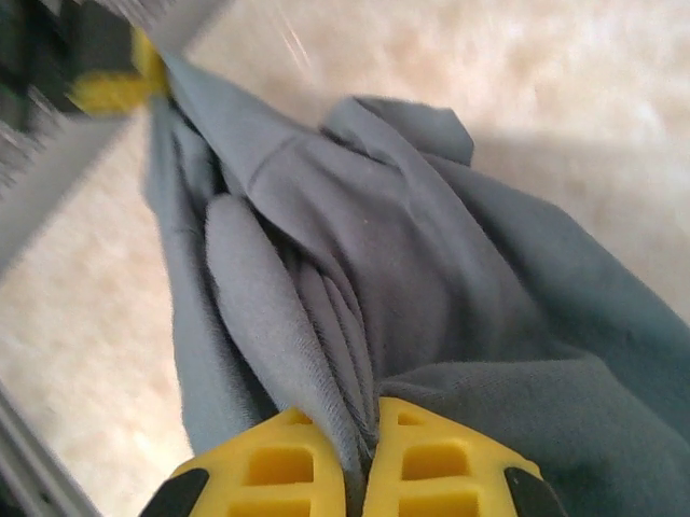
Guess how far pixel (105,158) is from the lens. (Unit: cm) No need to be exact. 57
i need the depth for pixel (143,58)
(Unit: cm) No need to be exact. 27
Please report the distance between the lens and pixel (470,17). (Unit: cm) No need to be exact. 42
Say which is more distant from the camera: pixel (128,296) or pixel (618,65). pixel (128,296)
